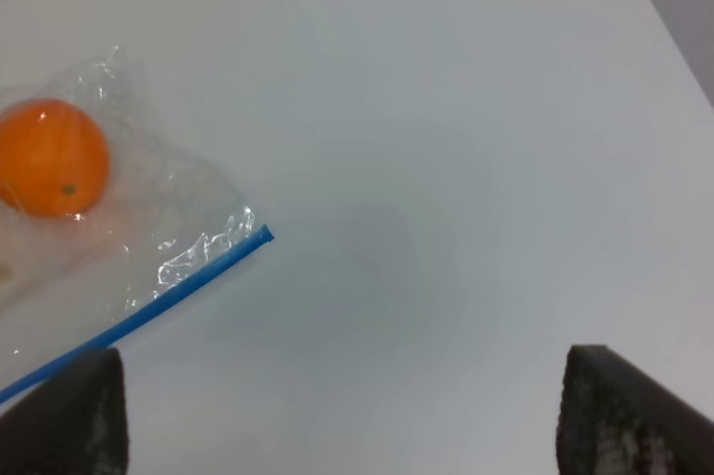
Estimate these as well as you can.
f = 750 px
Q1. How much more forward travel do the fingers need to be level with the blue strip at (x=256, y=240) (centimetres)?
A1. The blue strip at (x=256, y=240) is 30.3 centimetres ahead.

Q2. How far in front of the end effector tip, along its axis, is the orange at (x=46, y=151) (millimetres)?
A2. 342 millimetres ahead.

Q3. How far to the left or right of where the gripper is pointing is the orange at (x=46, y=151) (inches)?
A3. Should be 6.6 inches to the left.

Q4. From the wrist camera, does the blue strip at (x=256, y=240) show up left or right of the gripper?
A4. Hmm, left.

